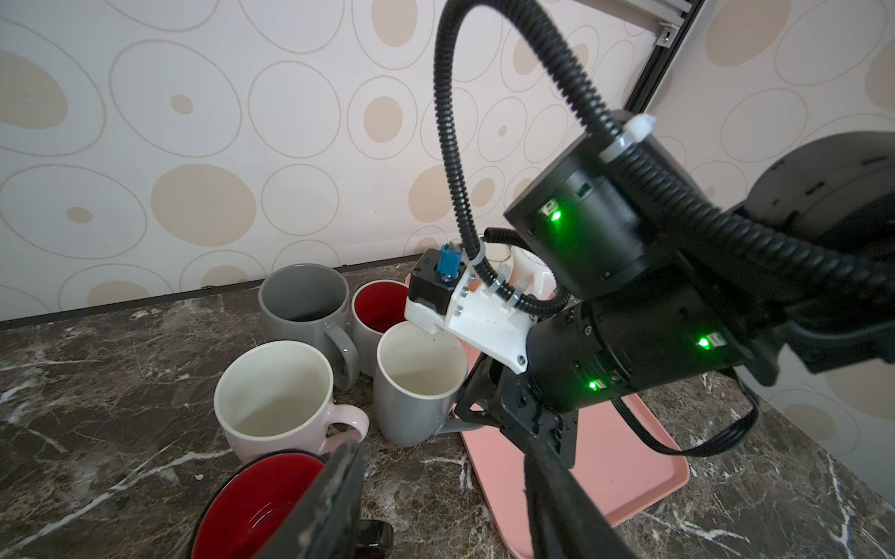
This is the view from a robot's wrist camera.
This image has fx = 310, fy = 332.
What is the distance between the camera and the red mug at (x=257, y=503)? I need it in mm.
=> 232
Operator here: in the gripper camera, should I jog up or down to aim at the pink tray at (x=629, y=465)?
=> down
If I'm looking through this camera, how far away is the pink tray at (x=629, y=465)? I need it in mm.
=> 372
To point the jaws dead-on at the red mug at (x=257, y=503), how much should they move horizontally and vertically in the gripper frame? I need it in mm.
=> left 137, down 155
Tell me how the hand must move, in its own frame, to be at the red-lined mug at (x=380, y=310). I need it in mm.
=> left 77, down 127, forward 285
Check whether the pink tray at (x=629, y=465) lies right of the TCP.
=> yes
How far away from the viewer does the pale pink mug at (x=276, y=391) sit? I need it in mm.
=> 278
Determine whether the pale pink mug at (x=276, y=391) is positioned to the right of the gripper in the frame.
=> no
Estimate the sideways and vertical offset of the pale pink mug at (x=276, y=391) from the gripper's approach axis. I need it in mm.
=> left 146, down 120
